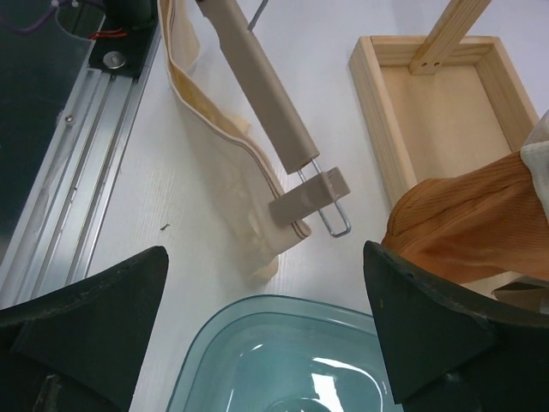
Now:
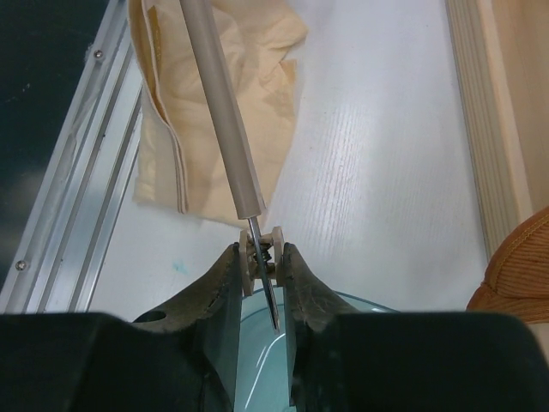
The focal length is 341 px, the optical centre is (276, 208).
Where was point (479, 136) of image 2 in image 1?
[388, 175]
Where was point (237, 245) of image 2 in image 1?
on the gripper
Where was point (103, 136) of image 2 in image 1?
[74, 189]
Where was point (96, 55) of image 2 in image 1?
[67, 119]
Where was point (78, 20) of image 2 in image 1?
[49, 90]
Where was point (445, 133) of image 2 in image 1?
[364, 175]
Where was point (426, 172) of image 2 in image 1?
[353, 206]
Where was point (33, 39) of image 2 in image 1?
[4, 107]
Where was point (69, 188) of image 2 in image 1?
[42, 237]
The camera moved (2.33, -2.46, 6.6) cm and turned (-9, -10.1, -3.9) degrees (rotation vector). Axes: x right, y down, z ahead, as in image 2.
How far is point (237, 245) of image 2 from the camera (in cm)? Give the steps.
In image 1: it moves with the camera, so can't triangulate
Estimated depth ≈ 14.4 cm
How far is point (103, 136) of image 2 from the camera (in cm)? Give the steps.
In image 1: (74, 189)
Lens distortion: small
With the camera's turn undone = (74, 189) rotated by (9, 10.1, 3.9) degrees = (148, 127)
Shift in x = 148 − 103 = 45 px
Pixels from centre = 148 − 276 = -128 px
Depth = (focal length × move right − pixels from centre × move ahead) ÷ shift = (341 × 2.33 − (-128) × 6.6) ÷ 45 = (794.53 − (-844.8)) ÷ 45 = 1639.33 ÷ 45 = 36.4 cm
